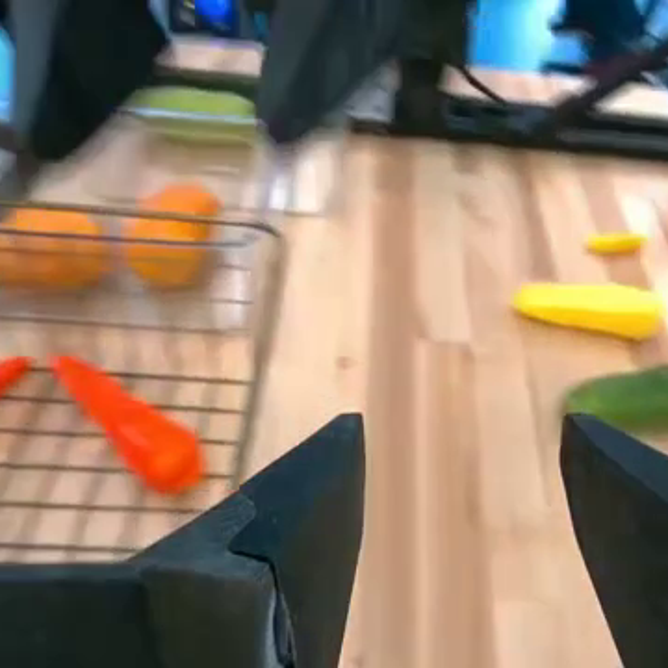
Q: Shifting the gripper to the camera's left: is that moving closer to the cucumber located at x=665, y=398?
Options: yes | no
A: no
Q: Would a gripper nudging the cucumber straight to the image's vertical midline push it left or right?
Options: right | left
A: left
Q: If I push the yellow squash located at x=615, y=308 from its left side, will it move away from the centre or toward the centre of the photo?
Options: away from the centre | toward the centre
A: away from the centre
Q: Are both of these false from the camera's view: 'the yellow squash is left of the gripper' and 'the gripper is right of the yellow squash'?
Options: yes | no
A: yes
